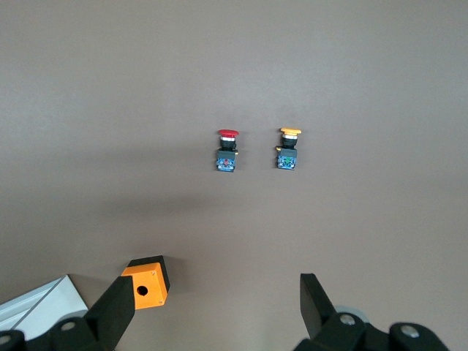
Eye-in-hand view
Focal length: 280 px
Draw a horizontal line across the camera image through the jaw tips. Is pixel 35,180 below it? no
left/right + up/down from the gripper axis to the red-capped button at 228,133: right by 0.001 m / up by 0.097 m
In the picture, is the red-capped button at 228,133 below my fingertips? no
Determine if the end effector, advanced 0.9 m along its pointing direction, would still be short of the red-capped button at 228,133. no
